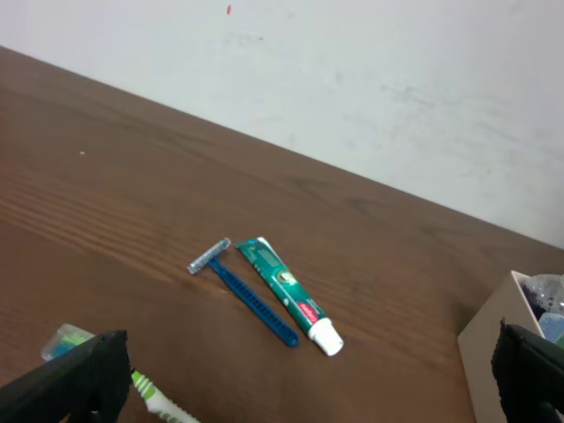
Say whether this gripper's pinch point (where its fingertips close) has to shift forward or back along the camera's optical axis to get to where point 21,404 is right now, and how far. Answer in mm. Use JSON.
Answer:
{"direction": "back", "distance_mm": 32}

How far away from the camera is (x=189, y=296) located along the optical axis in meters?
0.318

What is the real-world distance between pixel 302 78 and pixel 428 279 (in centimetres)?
33.7

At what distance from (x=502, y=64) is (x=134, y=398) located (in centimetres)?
57.1

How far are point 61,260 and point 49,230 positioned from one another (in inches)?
1.54

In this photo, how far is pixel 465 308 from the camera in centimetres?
40.9

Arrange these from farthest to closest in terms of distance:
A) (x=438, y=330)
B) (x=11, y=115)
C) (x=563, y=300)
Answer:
1. (x=11, y=115)
2. (x=438, y=330)
3. (x=563, y=300)

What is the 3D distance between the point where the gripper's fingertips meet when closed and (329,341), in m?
0.217

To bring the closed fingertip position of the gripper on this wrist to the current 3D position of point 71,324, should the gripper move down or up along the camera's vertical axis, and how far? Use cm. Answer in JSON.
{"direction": "down", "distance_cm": 4.0}

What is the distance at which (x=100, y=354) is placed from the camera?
83 mm

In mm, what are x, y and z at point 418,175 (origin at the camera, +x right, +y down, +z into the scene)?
(222, -58, 605)

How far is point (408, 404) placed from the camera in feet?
0.944

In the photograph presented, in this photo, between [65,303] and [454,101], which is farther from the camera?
[454,101]

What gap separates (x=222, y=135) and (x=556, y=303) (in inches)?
18.75

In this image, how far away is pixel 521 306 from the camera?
279 mm

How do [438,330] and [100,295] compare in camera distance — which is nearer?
[100,295]

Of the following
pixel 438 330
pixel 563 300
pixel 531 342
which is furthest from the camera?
pixel 438 330

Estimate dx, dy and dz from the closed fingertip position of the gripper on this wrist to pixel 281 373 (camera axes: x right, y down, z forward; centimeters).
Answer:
(-0.5, 8.6, 18.7)

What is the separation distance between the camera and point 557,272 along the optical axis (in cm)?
54.7

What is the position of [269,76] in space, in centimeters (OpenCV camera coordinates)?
(-1.8, -20.2, 57.4)

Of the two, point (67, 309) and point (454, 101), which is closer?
point (67, 309)

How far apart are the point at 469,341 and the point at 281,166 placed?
343 mm

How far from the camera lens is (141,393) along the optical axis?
23.5 centimetres

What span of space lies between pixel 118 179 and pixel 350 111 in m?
0.341

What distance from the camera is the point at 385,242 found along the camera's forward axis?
476 mm

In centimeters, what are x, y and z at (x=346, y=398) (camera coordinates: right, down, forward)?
(4.7, 13.8, 27.7)

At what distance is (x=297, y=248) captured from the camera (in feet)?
1.356
